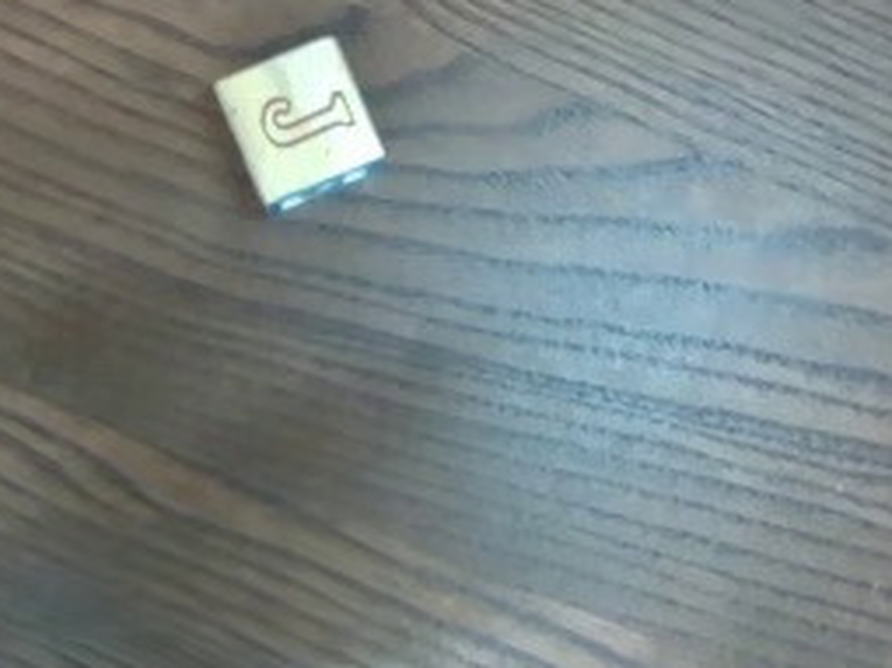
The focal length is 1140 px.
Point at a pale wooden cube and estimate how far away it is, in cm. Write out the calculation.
Position in the image: (295, 106)
Endpoints: (273, 57), (328, 190)
Size in pixels = √((328 − 273)² + (190 − 57)²) = 144 px
Physical size ≈ 3.2 cm
Depth = focal length × physical size ÷ size in pixels = 1140 × 3.2 ÷ 144 = 25.3 cm
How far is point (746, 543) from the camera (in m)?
0.29
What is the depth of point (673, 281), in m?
0.29
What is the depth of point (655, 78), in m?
0.29
